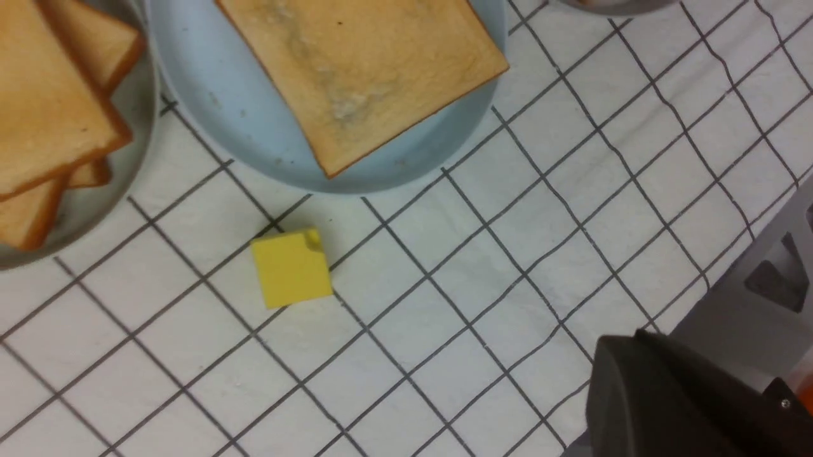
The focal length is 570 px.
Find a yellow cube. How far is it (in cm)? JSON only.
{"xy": [291, 268], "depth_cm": 29.4}
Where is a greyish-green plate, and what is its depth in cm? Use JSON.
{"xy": [103, 198], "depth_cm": 29.9}
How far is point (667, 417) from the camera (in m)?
0.09
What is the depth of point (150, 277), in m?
0.31
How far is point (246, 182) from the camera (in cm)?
31.9
